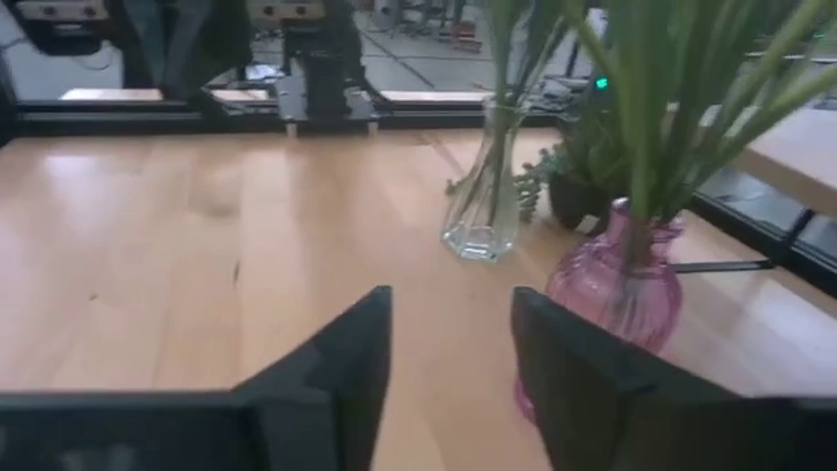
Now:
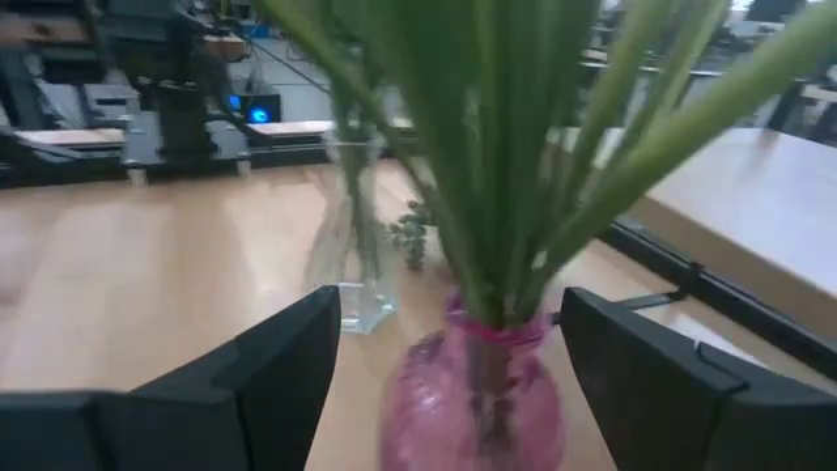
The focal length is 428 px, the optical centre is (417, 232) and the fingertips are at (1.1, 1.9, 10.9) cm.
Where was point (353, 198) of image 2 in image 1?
[500, 153]
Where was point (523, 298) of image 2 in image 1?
[669, 206]
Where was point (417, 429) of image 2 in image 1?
[583, 293]
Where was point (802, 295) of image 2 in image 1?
out of view
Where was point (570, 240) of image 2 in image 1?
[719, 159]
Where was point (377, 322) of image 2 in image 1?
[501, 255]
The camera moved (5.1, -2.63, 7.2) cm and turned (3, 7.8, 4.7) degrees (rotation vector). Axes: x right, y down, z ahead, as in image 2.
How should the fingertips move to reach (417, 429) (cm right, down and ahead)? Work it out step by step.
Same point in image 1: (583, 293)
Lens distortion: small
Corrected for the turn = (583, 293) rotated by (-3, -7.8, -4.7) degrees = (525, 302)
Shift in y = 302 - 429 = -127 px
Pixels from centre = 302 - 232 = 70 px
Depth = (focal length * move down - pixels from centre * move ahead) / shift = (428 * (-2.63) - 70 * 7.2) / (-127) = (-1125.64 - 504) / (-127) = -1629.64 / (-127) = 12.8 cm
Right of the camera = (x - centre x) * depth / focal length = (417 - 417) * 12.8 / 428 = 0.0 cm
Down from the camera = (y - centre y) * depth / focal length = (429 - 232) * 12.8 / 428 = 5.9 cm
From the fingertips = (right, down, depth) - fingertips = (0.0, 5.9, 12.8) - (1.1, 1.9, 10.9) = (-1.1, 4.0, 1.9) cm
Between the fingers? no
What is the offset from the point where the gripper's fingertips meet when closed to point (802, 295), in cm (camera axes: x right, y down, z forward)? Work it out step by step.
Same point in image 1: out of view, so can't triangulate
Estimated depth ≈ 11.4 cm
Right of the camera = (x - centre x) * depth / focal length = (802 - 417) * 11.4 / 428 = 10.3 cm
Down from the camera = (y - centre y) * depth / focal length = (295 - 232) * 11.4 / 428 = 1.7 cm
From the fingertips = (right, down, depth) - fingertips = (10.3, 1.7, 11.4) - (1.1, 1.9, 10.9) = (9.2, -0.2, 0.5) cm
Between the fingers? no
